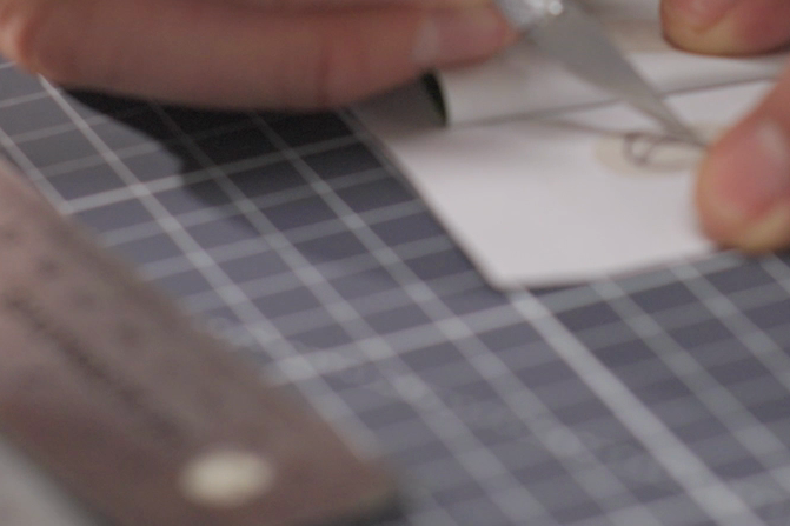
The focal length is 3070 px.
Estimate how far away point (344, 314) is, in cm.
35.6
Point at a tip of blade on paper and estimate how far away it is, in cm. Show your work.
Location: (608, 67)
Endpoints: (549, 20), (705, 145)
Size in pixels = √((705 - 549)² + (145 - 20)²) = 200 px
Physical size ≈ 2.5 cm
Distance = focal length · physical size / size in pixels = 3070 · 2.5 / 200 = 38.4 cm
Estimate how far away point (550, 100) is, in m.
0.382
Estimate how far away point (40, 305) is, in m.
0.350
